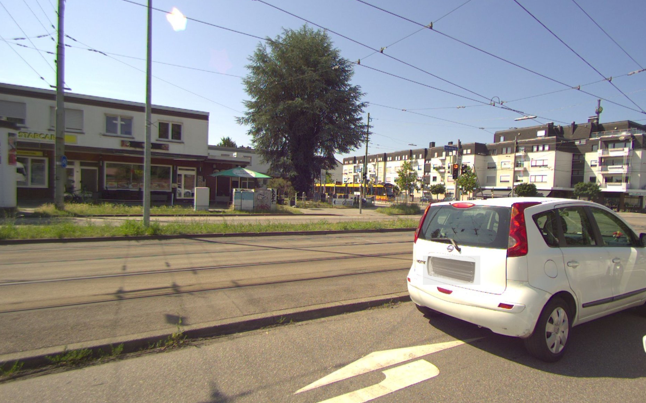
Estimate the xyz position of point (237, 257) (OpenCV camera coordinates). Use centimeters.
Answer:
(-181, 115, 733)

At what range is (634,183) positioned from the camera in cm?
5557

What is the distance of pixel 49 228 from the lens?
8815 mm

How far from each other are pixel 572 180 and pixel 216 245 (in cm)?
7415

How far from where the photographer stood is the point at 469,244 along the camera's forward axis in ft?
11.3

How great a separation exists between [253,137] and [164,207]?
2198 centimetres

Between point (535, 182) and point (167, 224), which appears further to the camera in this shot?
point (535, 182)

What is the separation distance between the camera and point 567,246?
3499mm

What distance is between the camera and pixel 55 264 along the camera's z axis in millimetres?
6217

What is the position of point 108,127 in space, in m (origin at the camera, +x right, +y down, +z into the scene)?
(-18.22, -6.05, 29.40)

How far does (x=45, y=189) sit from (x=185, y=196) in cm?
903

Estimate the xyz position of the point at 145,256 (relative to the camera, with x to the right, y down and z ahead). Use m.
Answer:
(-3.65, 1.09, 7.10)

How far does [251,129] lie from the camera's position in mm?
39147

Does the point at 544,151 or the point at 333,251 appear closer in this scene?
the point at 333,251

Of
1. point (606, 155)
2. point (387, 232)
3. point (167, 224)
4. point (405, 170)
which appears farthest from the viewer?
point (405, 170)

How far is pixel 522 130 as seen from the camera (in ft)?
225

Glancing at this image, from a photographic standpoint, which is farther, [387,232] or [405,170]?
[405,170]

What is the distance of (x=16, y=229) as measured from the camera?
28.2ft

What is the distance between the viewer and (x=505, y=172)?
223 feet

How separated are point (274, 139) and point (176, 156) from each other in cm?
1241

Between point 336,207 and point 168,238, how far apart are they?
63.5ft

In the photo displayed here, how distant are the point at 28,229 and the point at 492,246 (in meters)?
10.4

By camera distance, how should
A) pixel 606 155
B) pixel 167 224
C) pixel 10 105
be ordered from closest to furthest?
pixel 167 224, pixel 10 105, pixel 606 155
